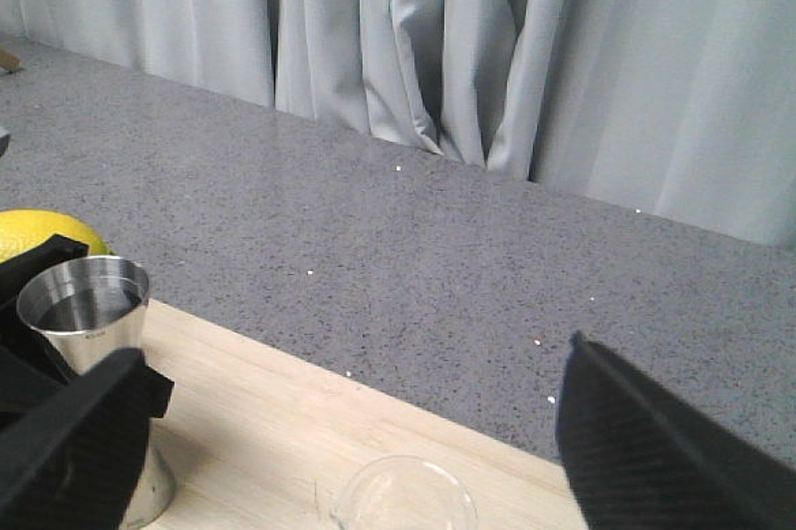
Aligning the TCP with the lemon at (3, 235) requires a shift to the left.
Lining my fingers up with the cup at (389, 514) takes a sideways move of 1 cm right.
The fingertips would come level with the jigger at (85, 303) after a forward move of 14 cm.
To bring the tool in line with the jigger at (85, 303), nudge it left.
For the fingers to point right at the cup at (389, 514), the wrist-cam view says move down.
The approach-axis offset between the TCP and the lemon at (3, 235) is 25 cm.
